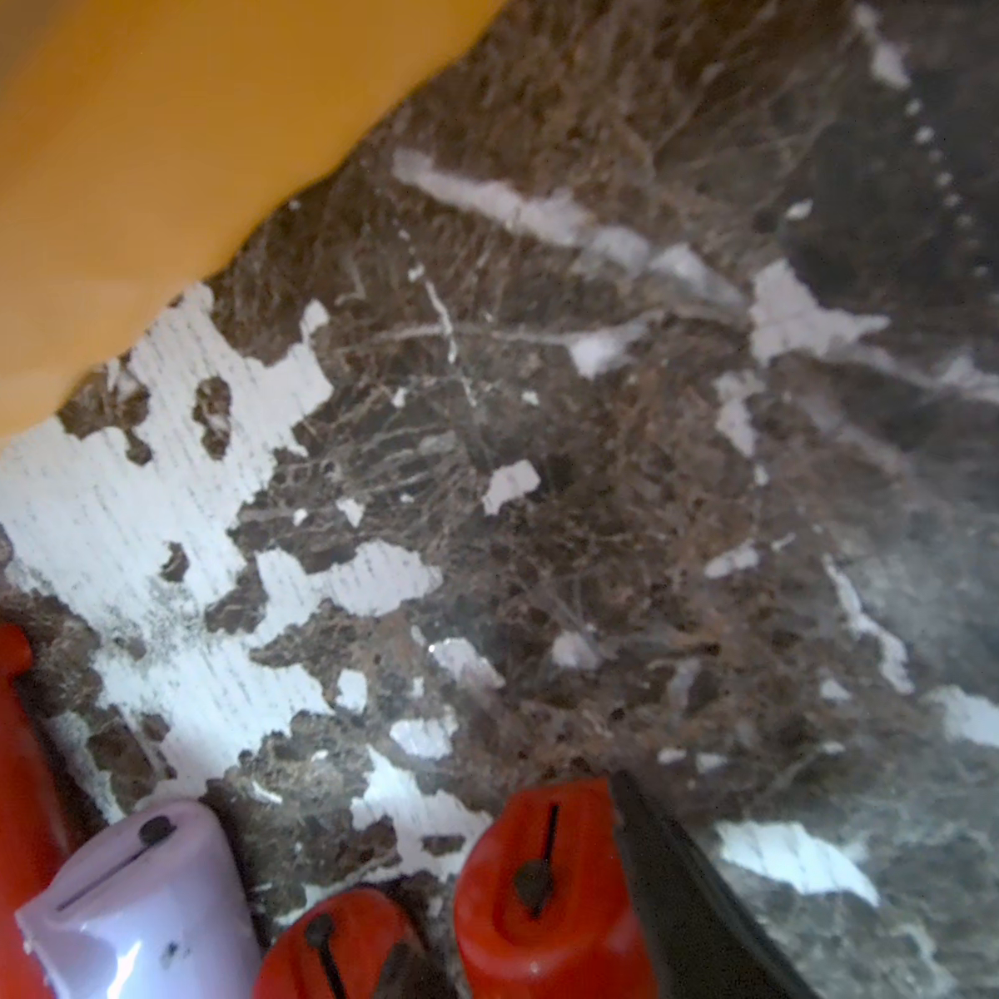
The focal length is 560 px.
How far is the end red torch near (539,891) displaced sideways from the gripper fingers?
Right: 0.4 inches
